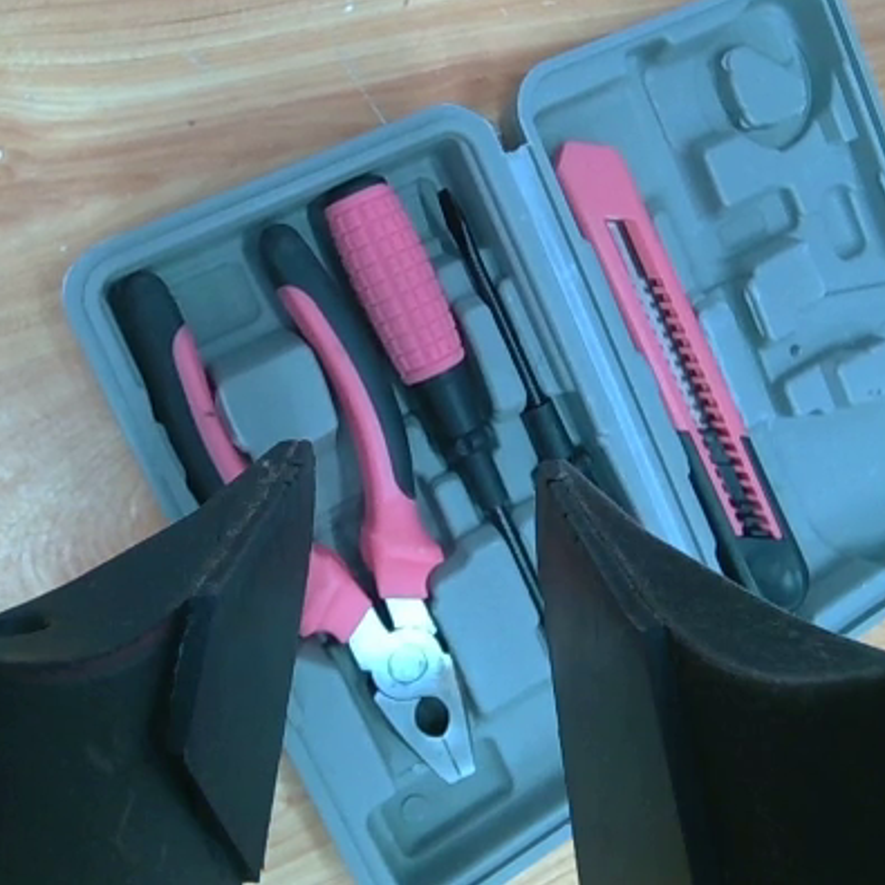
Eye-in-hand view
**Question:** Split the photo with one vertical cut so the pink-handled screwdriver at pixel 395,278 and the pink cutter at pixel 682,382 land in different parts: is the pink cutter at pixel 682,382 in the right or left part?
**Answer:** Right

**Question:** For someone opposite the camera, to bring the pink-handled screwdriver at pixel 395,278 closer to the slim screwdriver at pixel 550,429, should I say move it to your right or left?
**Answer:** Left

**Question:** If a printed copy of the photo were rotated by 180 degrees twice, where would the pink cutter at pixel 682,382 be, right or left?
**Answer:** Right

**Question:** If the robot must leave behind whichever item appears nearer the top of the photo, which of the slim screwdriver at pixel 550,429 or the pink-handled screwdriver at pixel 395,278 does it take?
**Answer:** The slim screwdriver

